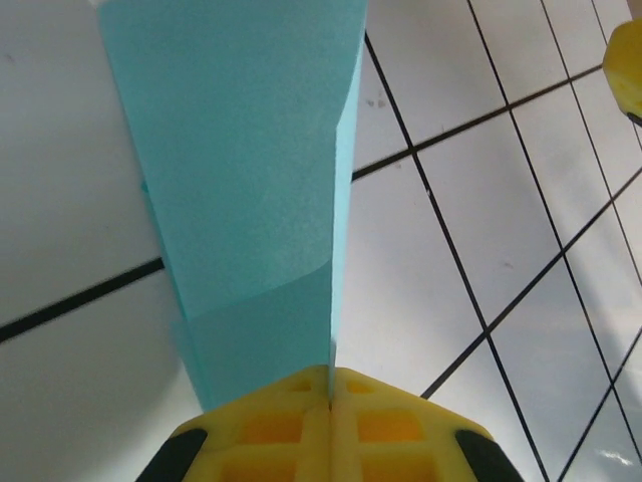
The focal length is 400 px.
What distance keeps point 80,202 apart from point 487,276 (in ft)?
0.615

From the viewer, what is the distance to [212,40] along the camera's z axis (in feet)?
0.462

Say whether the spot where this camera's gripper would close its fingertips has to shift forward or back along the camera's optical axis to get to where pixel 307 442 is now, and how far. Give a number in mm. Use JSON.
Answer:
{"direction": "back", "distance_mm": 32}

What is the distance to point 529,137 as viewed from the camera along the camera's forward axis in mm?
255

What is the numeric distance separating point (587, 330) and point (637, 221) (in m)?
0.141

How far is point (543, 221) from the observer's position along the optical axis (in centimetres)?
25.0

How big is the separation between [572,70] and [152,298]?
34.5 centimetres

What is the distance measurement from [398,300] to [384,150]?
6.8cm

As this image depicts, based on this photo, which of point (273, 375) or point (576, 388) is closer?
point (273, 375)

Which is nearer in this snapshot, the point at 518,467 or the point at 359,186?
the point at 359,186

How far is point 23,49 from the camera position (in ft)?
0.362

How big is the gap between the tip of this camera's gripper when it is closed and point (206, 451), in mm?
39

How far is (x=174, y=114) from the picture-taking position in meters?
0.130

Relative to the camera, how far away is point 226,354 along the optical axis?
0.129 meters

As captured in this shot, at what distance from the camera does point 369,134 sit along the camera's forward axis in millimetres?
178

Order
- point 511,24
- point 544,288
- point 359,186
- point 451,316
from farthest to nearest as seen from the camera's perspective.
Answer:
1. point 511,24
2. point 544,288
3. point 451,316
4. point 359,186

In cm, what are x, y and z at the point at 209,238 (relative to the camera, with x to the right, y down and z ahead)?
(-3.7, -0.2, 13.2)

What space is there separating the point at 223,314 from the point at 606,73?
0.163 m

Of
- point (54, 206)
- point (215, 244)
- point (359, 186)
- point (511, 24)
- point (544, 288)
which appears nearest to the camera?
point (54, 206)

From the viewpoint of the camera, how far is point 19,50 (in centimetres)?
11.0

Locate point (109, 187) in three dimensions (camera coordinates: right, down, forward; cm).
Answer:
(-6.2, -1.7, 11.7)

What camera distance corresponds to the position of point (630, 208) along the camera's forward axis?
1.085 ft

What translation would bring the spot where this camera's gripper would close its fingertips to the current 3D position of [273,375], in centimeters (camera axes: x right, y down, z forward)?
(-1.7, 1.1, 4.3)

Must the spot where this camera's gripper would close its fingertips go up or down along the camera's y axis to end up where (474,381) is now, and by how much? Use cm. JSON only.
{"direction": "down", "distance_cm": 3.3}

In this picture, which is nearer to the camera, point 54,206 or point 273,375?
point 54,206

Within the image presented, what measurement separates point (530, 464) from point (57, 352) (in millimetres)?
226

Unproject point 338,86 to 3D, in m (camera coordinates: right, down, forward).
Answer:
(0.008, -0.068, 0.173)
